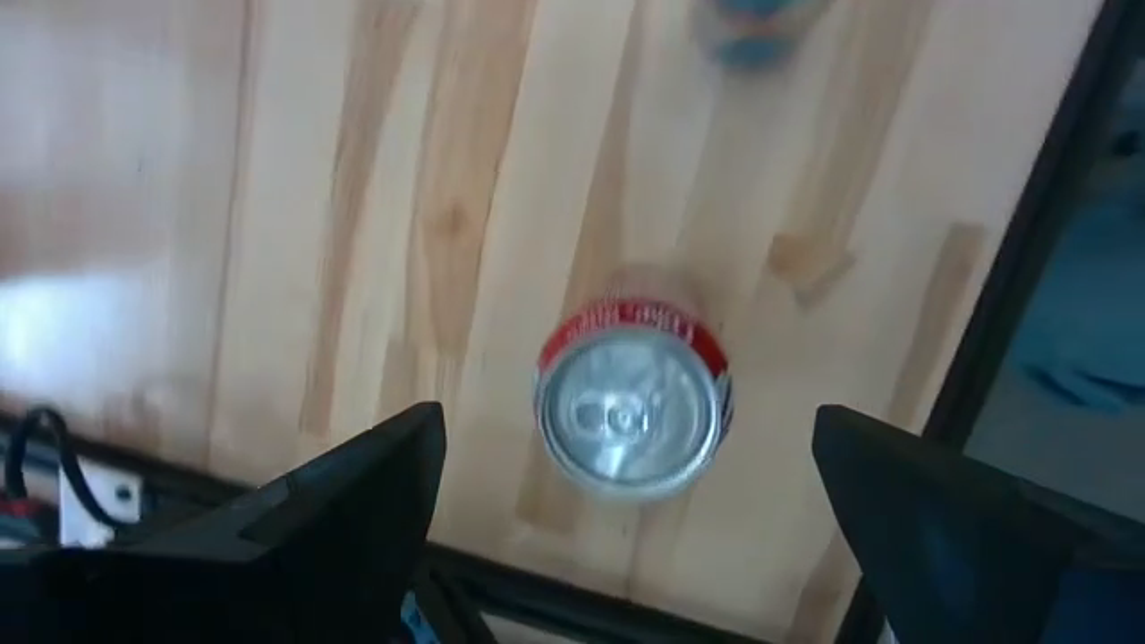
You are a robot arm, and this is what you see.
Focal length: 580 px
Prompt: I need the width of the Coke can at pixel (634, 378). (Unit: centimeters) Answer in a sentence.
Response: The Coke can at pixel (634, 378) is approximately 6.2 cm in width.

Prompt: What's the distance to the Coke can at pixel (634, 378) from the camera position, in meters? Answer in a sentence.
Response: The distance from the camera to the Coke can at pixel (634, 378) is 0.170 m.

